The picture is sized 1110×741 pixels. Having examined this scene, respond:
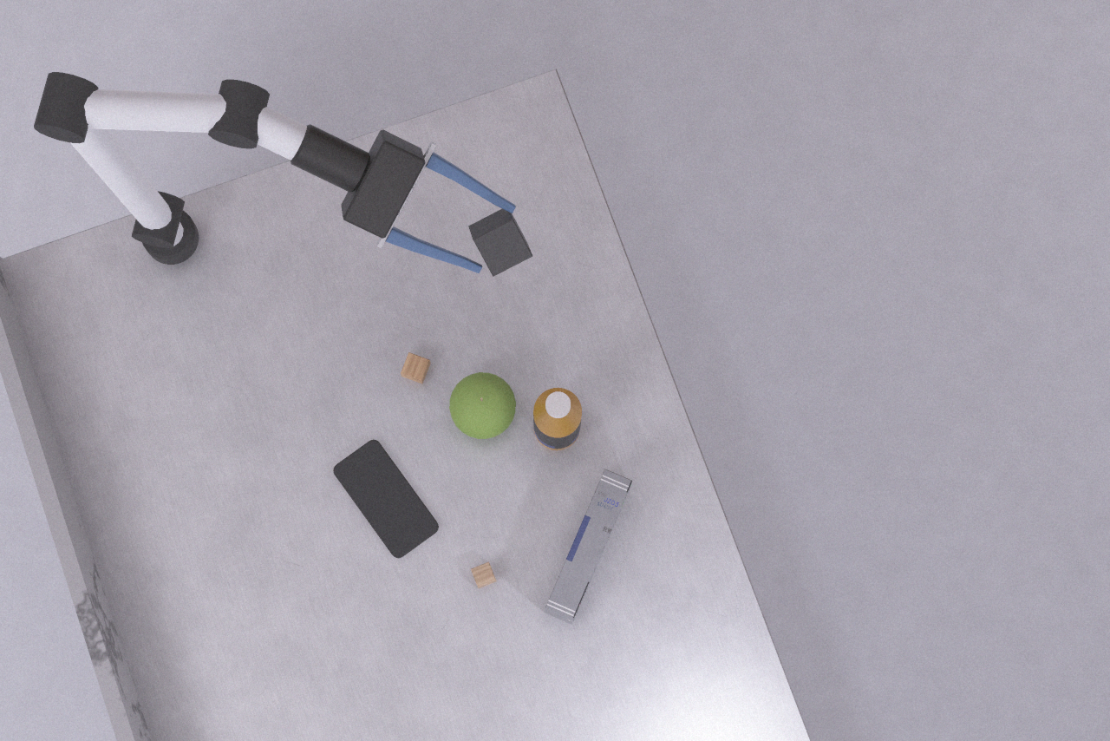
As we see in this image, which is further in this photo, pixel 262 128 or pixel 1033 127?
pixel 1033 127

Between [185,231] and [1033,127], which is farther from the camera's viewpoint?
[1033,127]

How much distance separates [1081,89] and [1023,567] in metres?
0.841

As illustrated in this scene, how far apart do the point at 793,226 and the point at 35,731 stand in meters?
1.518

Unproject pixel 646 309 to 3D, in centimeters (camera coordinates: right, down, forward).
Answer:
(11.8, -7.9, 259.0)

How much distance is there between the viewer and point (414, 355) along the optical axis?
2.552 meters

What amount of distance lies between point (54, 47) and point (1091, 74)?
5.930 feet

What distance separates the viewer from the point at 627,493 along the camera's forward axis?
2.483 m

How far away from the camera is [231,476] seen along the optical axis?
2544mm

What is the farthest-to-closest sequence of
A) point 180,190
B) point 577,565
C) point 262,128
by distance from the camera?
point 180,190 > point 577,565 > point 262,128

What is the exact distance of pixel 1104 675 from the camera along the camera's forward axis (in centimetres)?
330.8

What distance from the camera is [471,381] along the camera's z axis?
2.501 m

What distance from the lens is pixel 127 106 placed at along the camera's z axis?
6.858ft

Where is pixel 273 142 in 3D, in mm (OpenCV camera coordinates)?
(-300, -243, 2143)

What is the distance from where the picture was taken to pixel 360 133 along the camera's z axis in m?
3.476

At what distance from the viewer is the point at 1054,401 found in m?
3.395

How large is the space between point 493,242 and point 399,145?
15.0cm
